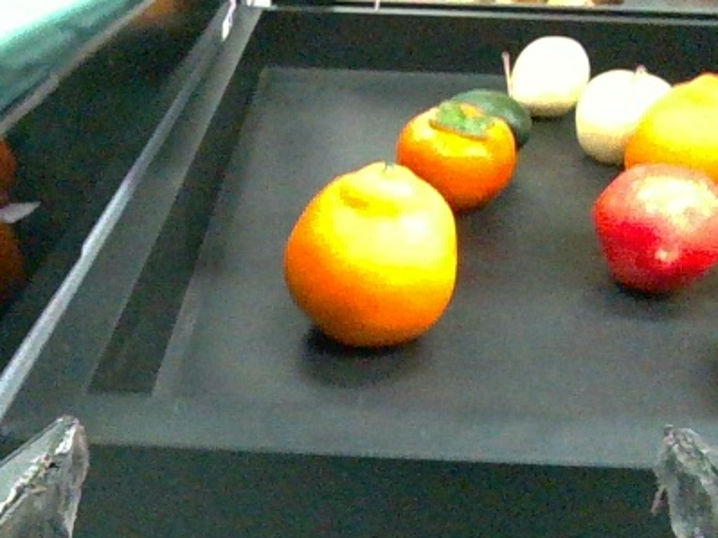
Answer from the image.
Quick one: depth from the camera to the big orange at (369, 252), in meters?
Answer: Roughly 0.342 meters from the viewpoint.
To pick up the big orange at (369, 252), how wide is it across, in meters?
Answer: Around 0.092 meters across.
